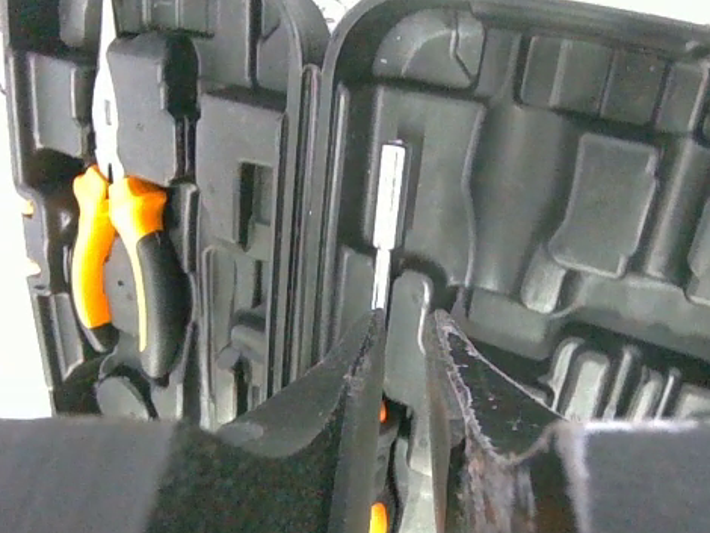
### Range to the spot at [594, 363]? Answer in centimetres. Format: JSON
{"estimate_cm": 17.5}

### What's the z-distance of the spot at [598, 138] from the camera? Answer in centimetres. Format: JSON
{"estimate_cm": 15.3}

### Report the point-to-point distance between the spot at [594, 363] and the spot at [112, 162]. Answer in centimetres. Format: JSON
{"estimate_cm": 20.4}

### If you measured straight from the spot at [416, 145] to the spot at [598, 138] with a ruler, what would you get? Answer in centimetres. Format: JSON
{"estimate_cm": 5.5}

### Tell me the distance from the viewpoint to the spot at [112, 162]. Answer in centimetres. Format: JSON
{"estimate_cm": 25.4}

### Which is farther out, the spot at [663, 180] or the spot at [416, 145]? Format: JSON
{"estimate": "spot at [416, 145]"}

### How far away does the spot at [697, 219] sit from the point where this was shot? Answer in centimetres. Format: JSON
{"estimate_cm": 14.7}

